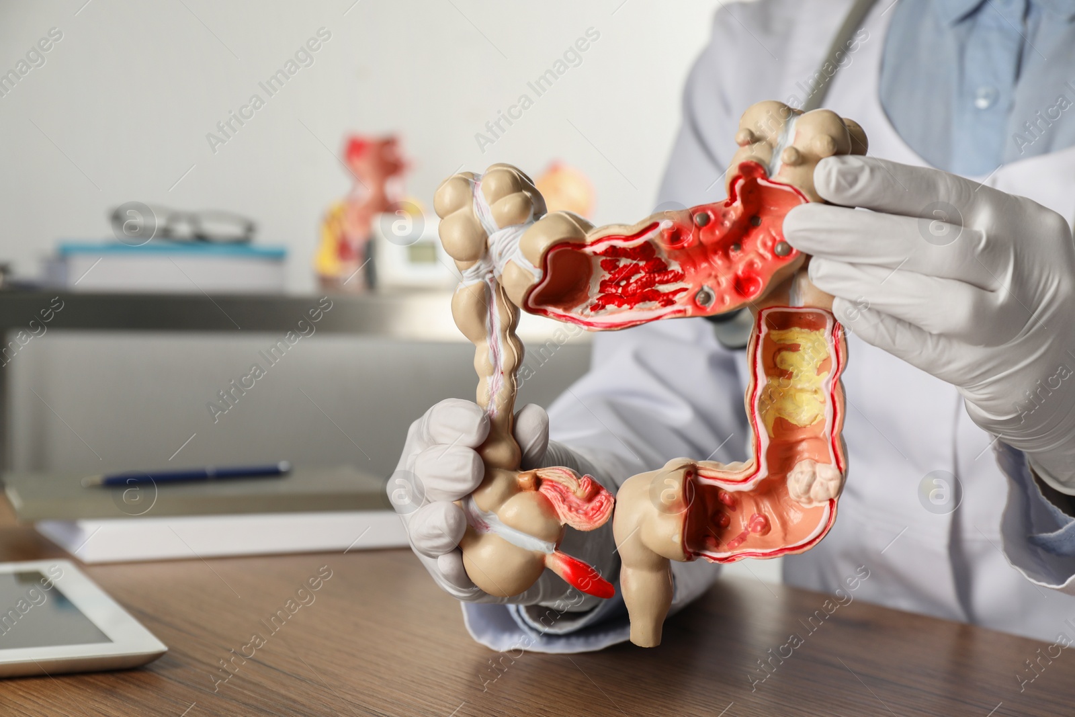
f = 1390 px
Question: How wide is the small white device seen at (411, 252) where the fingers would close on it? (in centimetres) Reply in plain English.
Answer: The width of the small white device seen at (411, 252) is 8.3 centimetres.

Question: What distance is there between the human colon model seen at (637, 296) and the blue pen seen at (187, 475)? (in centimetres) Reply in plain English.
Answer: Taking depth into account, the human colon model seen at (637, 296) and the blue pen seen at (187, 475) are 39.2 centimetres apart.

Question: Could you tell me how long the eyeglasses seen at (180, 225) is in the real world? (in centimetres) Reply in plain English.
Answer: Judging from the image, the eyeglasses seen at (180, 225) is about 13.4 centimetres long.

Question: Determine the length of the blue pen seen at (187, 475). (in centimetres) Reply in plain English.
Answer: In real life, the blue pen seen at (187, 475) is about 12.7 centimetres long.

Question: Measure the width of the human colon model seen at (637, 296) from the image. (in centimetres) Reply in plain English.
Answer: The real-world width of the human colon model seen at (637, 296) is close to 16.1 centimetres.

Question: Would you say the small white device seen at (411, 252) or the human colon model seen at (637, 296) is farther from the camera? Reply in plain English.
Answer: Between the small white device seen at (411, 252) and the human colon model seen at (637, 296), the one lying at greater depth is the small white device.

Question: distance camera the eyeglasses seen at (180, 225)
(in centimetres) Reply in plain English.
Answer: Relative to the camera, the eyeglasses seen at (180, 225) sits at a depth of 133.5 centimetres.

